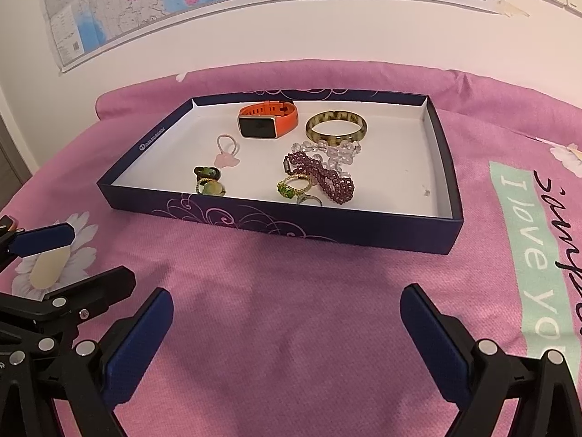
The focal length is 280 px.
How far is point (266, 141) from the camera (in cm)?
27.9
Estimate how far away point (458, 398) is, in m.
0.055
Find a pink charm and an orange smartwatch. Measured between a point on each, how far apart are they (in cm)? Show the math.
Pink charm: pixel (226, 158), depth: about 26.0 cm
Orange smartwatch: pixel (267, 119), depth: about 26.7 cm
Difference across the image: about 5.6 cm
Depth difference = 26.7 - 26.0 = 0.7 cm
Distance = sqrt(difference across the image^2 + depth difference^2) = sqrt(5.6^2 + 0.7^2) = 5.6 cm
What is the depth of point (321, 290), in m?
0.155
